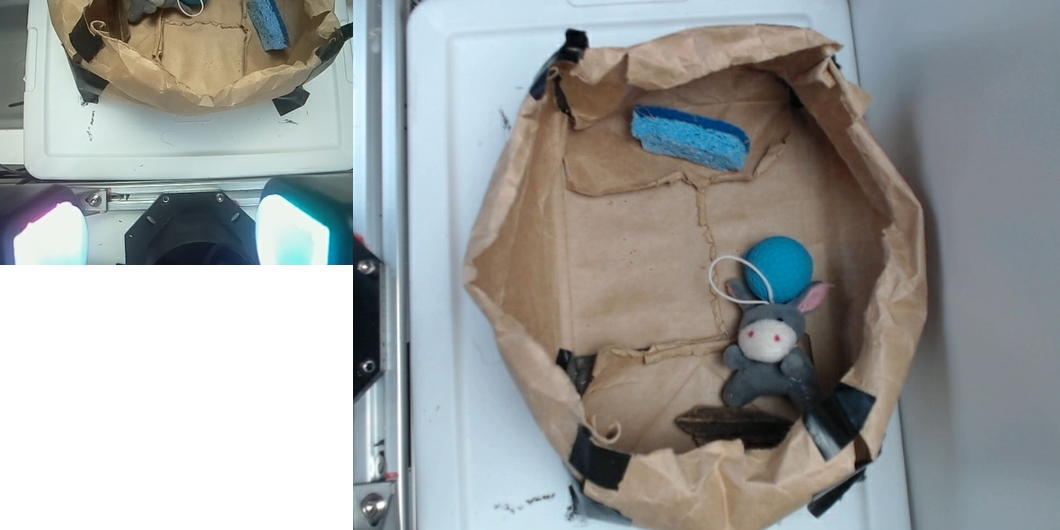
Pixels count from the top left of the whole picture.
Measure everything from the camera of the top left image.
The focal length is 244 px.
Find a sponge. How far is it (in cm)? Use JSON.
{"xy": [268, 22], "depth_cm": 27.2}
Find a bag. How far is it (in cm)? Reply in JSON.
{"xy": [157, 84], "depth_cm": 16.8}
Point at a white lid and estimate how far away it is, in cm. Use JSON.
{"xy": [195, 140], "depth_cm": 28.9}
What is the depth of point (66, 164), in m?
0.292
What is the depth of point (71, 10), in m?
0.185
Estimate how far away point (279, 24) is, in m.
0.270
